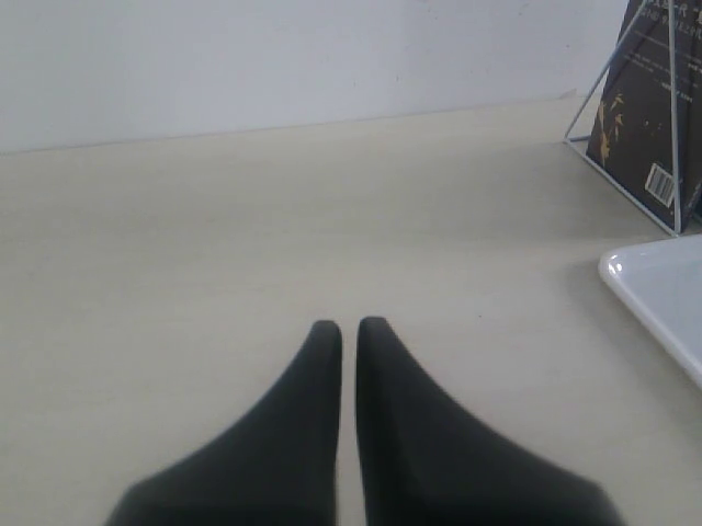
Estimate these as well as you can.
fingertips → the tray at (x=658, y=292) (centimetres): 34.6
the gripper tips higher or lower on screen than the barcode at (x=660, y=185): lower
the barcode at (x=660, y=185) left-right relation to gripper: right
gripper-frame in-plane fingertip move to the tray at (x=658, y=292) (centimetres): 21.9 right; 10.0 down
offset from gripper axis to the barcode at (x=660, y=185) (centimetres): 26.5 right; 4.9 down
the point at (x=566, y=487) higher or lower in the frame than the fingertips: lower
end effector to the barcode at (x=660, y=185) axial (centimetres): 35.2
